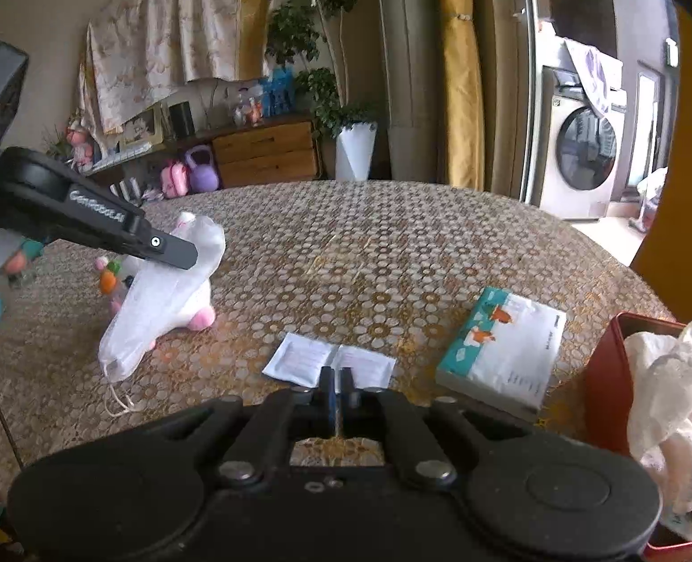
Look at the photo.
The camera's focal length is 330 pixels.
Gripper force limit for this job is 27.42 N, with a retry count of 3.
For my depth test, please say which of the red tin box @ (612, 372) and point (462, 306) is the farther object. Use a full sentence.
From the camera's viewpoint, the farther of the red tin box @ (612, 372) and point (462, 306) is point (462, 306).
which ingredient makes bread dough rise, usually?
Yeast
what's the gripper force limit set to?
27.42 N
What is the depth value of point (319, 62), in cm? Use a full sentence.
From the viewpoint of this photo, point (319, 62) is 146.4 cm away.
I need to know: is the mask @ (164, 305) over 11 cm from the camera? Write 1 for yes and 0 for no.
1
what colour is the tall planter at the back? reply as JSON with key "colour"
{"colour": "white"}
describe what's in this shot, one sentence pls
A black gripper faces a table with a patterned cloth holding a soft toy, small white packets, a teal and white pack and a red container, while another robot arm holds up something thin and white, with a washing machine in the background.
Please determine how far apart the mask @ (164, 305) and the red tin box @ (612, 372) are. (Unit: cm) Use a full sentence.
The distance of the mask @ (164, 305) from the red tin box @ (612, 372) is about 31.0 cm.
